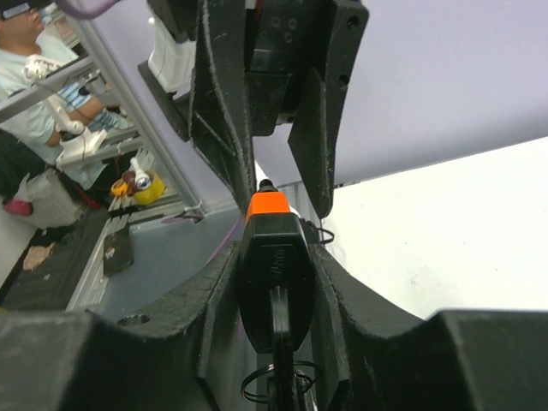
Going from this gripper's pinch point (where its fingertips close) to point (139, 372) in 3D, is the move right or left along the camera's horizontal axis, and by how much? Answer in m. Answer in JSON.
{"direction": "left", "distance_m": 0.018}

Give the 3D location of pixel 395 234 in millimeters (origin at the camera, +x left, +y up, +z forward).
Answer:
(-231, -55, 702)

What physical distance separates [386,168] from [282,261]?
80.9 cm

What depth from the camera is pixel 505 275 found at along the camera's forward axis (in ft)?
1.884

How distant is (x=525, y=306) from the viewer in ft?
1.741

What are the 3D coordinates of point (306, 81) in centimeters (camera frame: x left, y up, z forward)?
(-2.1, 8.0, 24.0)

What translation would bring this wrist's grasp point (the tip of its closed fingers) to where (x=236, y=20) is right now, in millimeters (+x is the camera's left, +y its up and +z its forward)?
(19, 111, 37)

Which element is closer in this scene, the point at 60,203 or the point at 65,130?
the point at 65,130

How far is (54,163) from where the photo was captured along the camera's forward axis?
1486mm

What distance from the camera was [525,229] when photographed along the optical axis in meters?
0.619

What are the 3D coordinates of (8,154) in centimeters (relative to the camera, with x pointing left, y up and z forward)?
(162.9, 31.3, 229.4)

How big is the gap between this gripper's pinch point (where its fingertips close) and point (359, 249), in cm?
58.2

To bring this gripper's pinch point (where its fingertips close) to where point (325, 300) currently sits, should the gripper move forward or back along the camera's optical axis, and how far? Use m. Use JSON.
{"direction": "back", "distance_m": 0.047}

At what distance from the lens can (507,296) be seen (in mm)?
549

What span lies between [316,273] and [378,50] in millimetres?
670

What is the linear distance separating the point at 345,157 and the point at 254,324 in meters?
0.763

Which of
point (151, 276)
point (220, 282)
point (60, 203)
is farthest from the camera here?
point (60, 203)

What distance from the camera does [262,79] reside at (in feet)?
0.754

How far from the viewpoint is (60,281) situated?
7.341ft

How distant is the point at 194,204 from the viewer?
0.909 meters

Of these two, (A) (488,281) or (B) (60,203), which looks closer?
(A) (488,281)

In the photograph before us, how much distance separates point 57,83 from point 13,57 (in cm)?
79.3

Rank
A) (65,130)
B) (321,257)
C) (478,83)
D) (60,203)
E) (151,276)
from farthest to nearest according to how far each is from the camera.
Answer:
(60,203) > (65,130) > (151,276) > (478,83) > (321,257)

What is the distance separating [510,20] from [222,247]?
27.88 inches

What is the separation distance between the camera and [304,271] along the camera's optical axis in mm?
116

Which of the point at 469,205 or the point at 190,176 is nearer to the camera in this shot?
the point at 469,205

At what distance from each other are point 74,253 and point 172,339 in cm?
267.9
